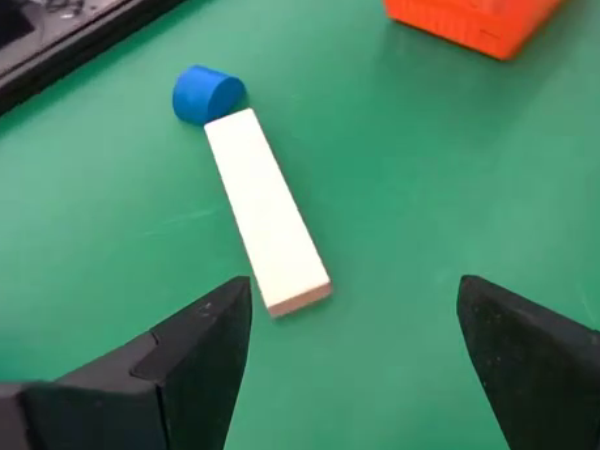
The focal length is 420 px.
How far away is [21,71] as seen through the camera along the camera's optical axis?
29.7 centimetres

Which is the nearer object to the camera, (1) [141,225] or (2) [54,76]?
(1) [141,225]

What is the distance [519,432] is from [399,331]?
102mm

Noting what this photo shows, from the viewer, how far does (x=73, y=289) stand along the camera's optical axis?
219mm

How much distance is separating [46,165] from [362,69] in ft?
0.69

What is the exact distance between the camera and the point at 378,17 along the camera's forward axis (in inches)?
11.72

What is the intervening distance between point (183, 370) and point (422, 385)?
13.0 cm

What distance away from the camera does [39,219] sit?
0.25 m

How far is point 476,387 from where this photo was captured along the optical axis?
0.540ft

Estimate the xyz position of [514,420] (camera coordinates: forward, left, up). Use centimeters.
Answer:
(8.1, -4.2, -3.9)

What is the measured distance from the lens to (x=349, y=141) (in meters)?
0.24

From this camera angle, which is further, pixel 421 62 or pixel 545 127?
pixel 421 62

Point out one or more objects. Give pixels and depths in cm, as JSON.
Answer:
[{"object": "cream bar", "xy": [267, 211], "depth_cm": 21.0}, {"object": "blue cylinder", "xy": [207, 93], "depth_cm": 25.3}]

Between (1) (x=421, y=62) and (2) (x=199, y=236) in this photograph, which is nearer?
(2) (x=199, y=236)

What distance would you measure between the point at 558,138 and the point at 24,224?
0.30m

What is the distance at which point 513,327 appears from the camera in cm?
8.0

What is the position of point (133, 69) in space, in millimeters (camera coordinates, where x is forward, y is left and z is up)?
(309, 119, 111)

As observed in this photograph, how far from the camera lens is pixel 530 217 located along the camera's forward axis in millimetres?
199
